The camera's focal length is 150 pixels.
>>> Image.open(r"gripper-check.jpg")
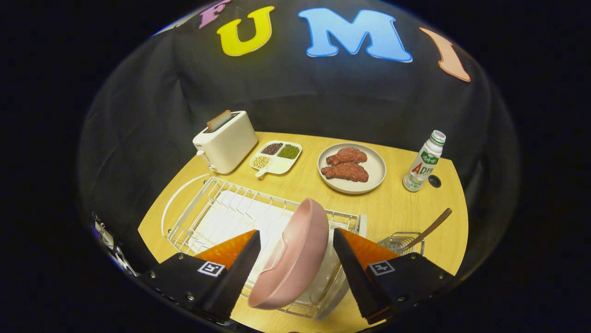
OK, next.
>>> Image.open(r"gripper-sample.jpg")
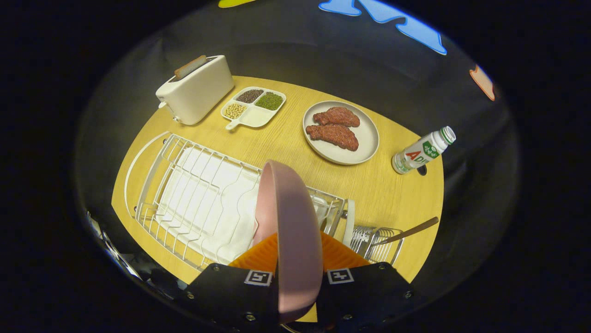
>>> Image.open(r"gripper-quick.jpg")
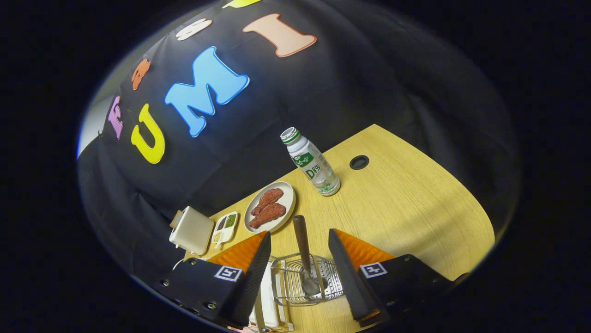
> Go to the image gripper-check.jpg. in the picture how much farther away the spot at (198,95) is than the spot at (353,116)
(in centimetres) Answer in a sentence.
Relative to the spot at (353,116), the spot at (198,95) is further back by 14.5 centimeters.
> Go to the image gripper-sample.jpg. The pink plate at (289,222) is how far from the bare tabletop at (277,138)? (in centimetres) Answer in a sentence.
Measured in 3D, the distance from the bare tabletop at (277,138) to the pink plate at (289,222) is 30.0 centimeters.
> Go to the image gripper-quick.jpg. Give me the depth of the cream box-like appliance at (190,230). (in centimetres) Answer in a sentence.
The cream box-like appliance at (190,230) sits 46.5 centimeters from the camera.
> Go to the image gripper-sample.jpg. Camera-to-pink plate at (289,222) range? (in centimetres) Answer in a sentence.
From the lens, the pink plate at (289,222) is about 8.6 centimeters away.
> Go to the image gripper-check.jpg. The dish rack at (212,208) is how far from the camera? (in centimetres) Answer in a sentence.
The depth of the dish rack at (212,208) is 38.5 centimeters.
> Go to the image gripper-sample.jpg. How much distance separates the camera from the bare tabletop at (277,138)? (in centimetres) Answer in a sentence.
The bare tabletop at (277,138) sits 35.4 centimeters from the camera.
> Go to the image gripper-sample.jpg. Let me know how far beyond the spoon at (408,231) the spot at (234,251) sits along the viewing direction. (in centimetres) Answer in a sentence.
Relative to the camera, the spot at (234,251) is deeper than the spoon at (408,231) by 6.5 centimeters.
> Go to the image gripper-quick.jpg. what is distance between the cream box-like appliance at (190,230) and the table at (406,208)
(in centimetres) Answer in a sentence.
Measured point to point, the cream box-like appliance at (190,230) and the table at (406,208) are 72.1 centimeters apart.
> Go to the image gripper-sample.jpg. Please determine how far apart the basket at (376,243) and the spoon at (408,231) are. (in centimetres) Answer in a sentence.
In the real scene, the basket at (376,243) and the spoon at (408,231) are separated by 6.9 centimeters, point to point.
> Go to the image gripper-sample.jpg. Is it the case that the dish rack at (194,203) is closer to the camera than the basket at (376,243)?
No.
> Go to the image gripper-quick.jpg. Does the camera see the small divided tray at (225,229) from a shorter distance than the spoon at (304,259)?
No.
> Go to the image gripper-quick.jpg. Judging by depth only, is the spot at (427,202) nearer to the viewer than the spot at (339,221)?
Yes.
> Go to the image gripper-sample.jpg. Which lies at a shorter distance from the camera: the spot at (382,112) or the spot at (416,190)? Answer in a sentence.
Measured from the camera, the closer of the spot at (382,112) and the spot at (416,190) is the spot at (416,190).
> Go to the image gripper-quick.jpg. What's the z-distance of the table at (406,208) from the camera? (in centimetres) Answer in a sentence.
The camera sees the table at (406,208) at a depth of 21.3 centimeters.
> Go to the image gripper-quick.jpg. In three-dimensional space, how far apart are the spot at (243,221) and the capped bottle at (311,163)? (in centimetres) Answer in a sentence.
A straight line from the spot at (243,221) to the capped bottle at (311,163) would be 38.8 centimeters long.
